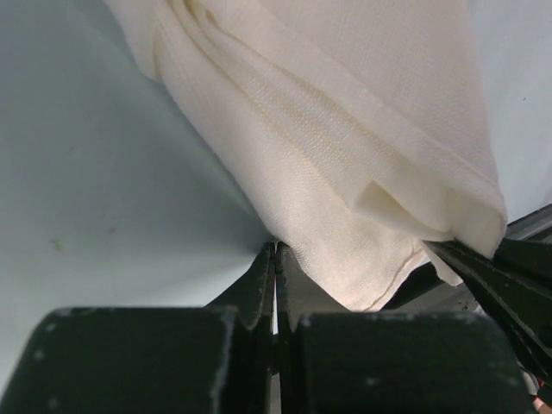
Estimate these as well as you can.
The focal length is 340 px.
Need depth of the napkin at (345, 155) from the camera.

I'd say 136 millimeters.

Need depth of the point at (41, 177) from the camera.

I'd say 82 millimeters.

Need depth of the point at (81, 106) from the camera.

I'd say 80 millimeters.

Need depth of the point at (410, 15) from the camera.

I'd say 123 millimeters.

